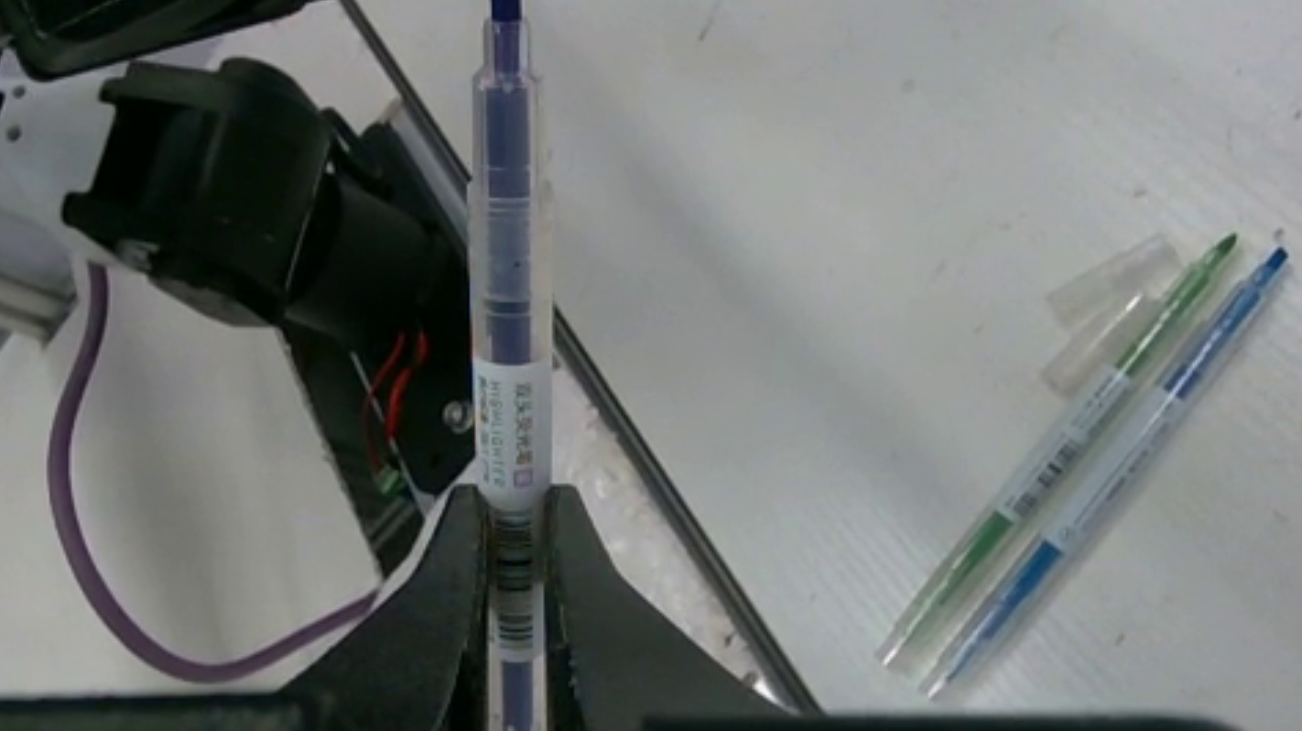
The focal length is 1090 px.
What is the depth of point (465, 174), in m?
0.495
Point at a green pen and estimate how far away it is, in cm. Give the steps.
Pixel: (1105, 394)
Edge pixels: (889, 663), (1233, 234)
Apparent span = sqrt((1233 - 889)**2 + (663 - 234)**2) = 550 px
True span ~ 14.4 cm
Depth = focal length * true span / apparent span = 1090 * 14.4 / 550 = 28.5 cm
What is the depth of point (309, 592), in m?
0.475
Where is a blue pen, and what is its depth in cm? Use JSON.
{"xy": [1144, 435], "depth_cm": 27.4}
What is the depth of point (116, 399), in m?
0.651
